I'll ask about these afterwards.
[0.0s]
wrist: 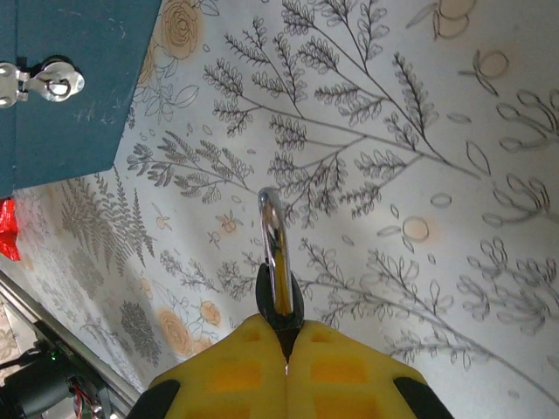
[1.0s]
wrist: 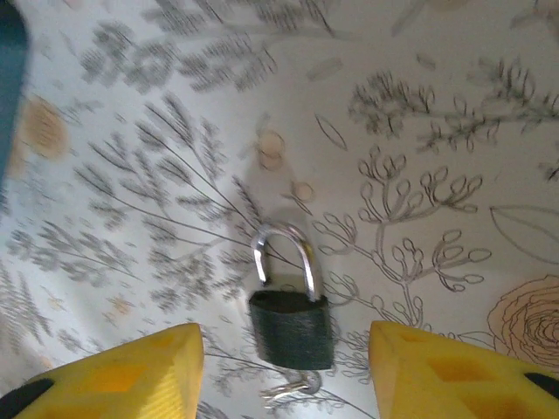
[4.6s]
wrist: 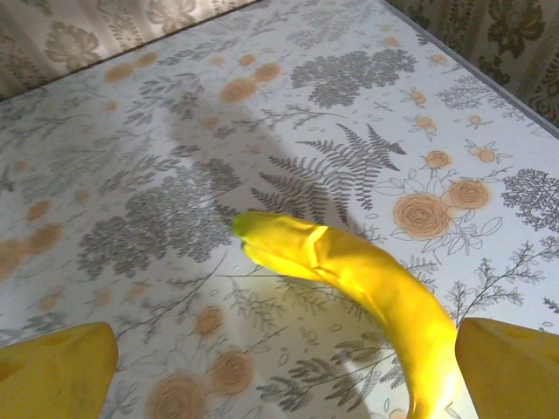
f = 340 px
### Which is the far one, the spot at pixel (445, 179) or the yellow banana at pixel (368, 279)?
The spot at pixel (445, 179).

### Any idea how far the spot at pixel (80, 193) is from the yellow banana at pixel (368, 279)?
29.4 cm.

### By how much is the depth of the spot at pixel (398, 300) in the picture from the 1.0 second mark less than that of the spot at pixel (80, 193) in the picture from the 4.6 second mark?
21.4 cm.

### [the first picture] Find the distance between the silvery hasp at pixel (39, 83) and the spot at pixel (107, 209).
12.5 cm.

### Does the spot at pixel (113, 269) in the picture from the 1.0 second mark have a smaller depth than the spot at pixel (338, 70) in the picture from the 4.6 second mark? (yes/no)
Yes.

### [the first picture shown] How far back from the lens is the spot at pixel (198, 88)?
16.4 cm.

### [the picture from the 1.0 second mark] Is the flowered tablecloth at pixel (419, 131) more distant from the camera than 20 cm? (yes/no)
No.

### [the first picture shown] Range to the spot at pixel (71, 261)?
34.6 cm.

